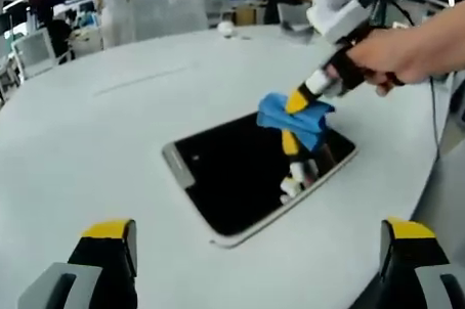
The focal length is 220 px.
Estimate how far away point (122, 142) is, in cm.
28.6
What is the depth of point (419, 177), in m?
0.240
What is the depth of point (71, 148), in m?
0.261
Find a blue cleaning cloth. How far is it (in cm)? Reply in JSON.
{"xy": [307, 124], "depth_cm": 31.1}
